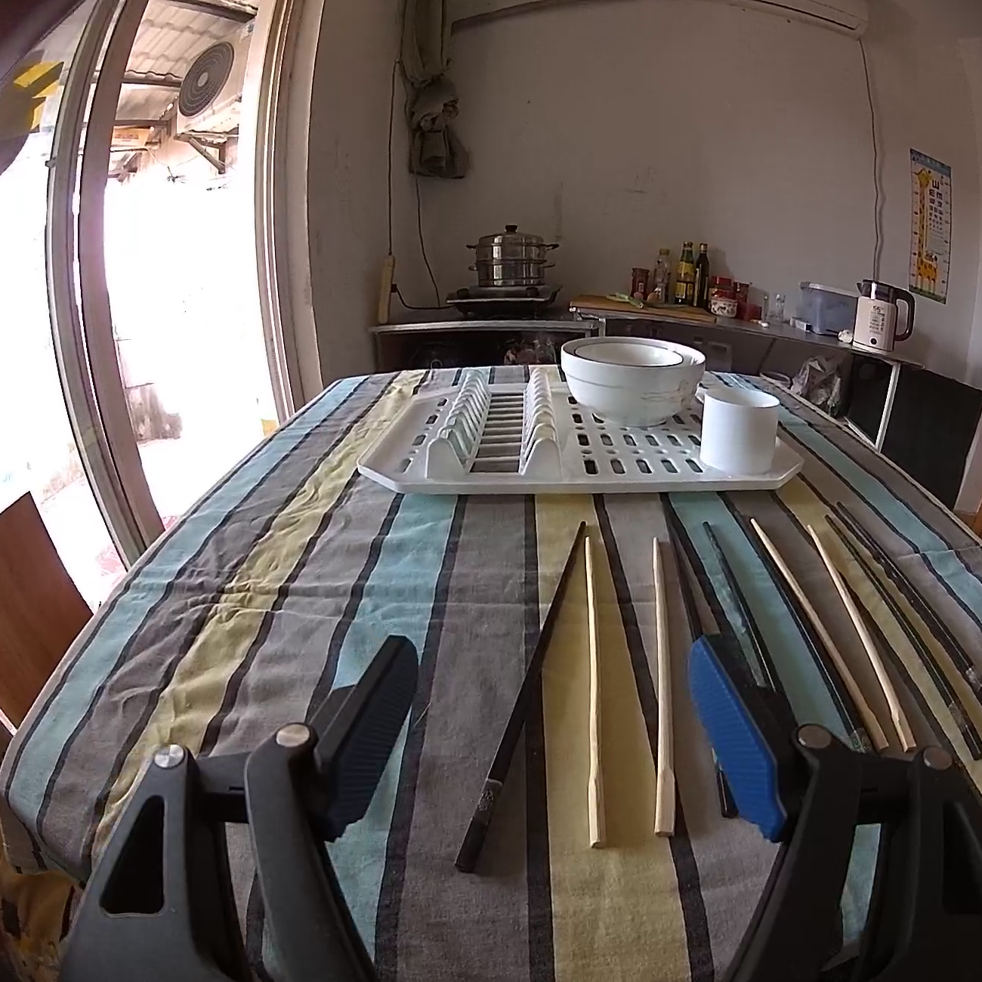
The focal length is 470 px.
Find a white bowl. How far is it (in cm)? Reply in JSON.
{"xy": [631, 380], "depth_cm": 41.2}
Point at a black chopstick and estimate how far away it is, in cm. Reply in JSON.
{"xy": [496, 775], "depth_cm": 15.9}
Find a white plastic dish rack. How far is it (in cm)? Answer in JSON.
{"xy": [475, 438], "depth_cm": 43.0}
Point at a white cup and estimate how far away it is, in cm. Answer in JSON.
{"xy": [739, 417], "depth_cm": 34.5}
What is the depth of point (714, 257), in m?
1.469
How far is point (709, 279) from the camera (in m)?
1.494
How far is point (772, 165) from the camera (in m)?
1.226
